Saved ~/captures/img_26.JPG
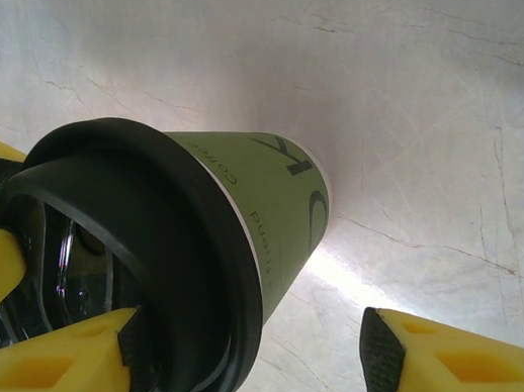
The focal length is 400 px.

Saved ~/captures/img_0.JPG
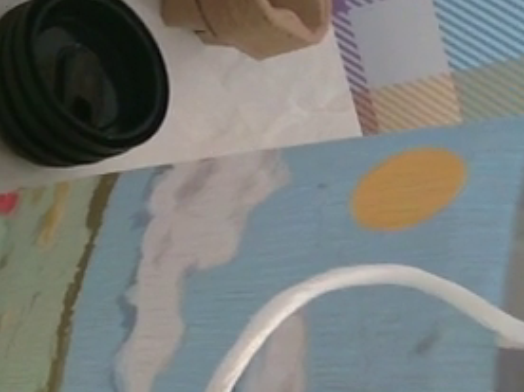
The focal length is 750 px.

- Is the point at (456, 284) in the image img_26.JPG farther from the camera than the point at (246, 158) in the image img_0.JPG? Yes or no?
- No.
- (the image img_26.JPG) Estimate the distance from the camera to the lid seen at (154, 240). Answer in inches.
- ~3 inches.
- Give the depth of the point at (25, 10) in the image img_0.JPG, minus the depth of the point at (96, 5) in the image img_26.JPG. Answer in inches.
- 5 inches.
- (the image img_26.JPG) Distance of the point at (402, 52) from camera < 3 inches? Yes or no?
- No.
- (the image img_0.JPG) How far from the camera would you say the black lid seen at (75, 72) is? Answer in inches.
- ~15 inches.
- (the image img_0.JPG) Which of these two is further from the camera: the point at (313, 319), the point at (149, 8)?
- The point at (149, 8).
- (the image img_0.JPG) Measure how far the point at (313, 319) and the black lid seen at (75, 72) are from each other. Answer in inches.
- ~9 inches.
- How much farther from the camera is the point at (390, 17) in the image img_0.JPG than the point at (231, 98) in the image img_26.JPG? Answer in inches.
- 23 inches.
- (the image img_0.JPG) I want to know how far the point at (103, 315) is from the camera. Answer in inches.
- ~9 inches.
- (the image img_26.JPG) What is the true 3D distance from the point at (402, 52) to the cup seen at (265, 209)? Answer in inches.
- ~4 inches.
